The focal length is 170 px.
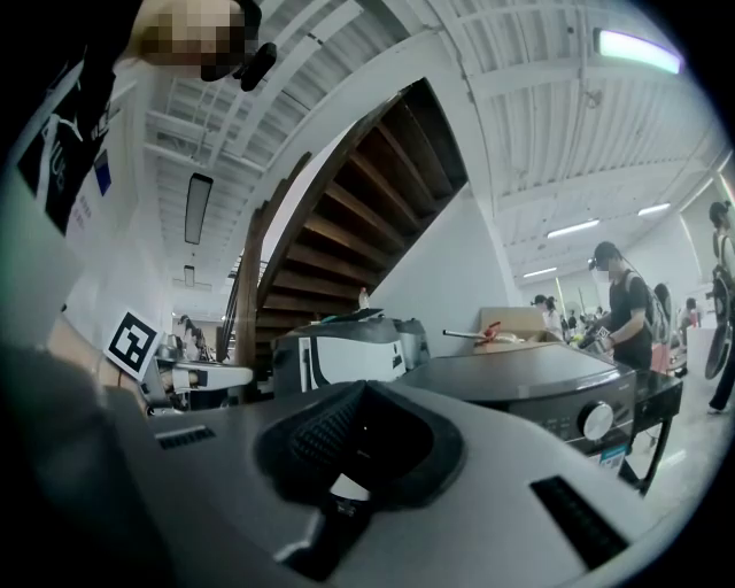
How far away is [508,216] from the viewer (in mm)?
2430

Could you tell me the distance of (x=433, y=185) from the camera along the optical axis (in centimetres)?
163.3

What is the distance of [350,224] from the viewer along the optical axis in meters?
1.49

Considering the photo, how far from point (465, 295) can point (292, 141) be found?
2082mm

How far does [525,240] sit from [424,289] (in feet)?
11.96

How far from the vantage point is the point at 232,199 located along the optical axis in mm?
1644

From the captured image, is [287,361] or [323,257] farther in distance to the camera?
[323,257]

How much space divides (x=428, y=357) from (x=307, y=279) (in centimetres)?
138.7

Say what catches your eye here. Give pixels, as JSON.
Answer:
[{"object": "washing machine", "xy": [540, 380]}]

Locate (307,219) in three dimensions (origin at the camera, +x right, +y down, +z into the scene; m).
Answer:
(-0.452, -0.552, 1.170)

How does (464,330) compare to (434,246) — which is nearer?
(464,330)

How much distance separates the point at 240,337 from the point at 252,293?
1.332ft

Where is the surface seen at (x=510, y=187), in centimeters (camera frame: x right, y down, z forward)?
(203.1, -155.1, 185.0)

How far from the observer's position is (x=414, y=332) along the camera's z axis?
1.43 metres

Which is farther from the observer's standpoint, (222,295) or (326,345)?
(222,295)

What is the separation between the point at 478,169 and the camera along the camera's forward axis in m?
1.36

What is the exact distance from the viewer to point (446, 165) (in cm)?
152.1

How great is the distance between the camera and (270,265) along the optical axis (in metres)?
1.32
